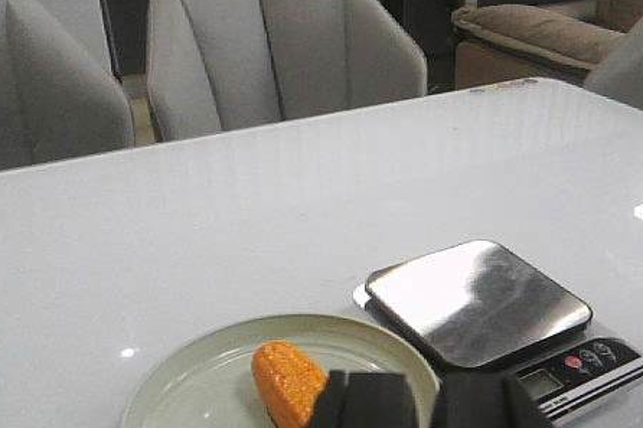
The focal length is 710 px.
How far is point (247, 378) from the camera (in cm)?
49.9
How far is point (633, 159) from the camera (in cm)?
90.4
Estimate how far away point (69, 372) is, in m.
0.512
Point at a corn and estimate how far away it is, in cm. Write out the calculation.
Position in the image: (290, 384)
Opposite edges: (266, 405), (312, 359)
Size in pixels = √((312 − 266)² + (405 − 359)²) = 65 px
True size ≈ 4.0 cm
Distance = focal length × true size / size in pixels = 710 × 4.0 / 65 = 43.7 cm
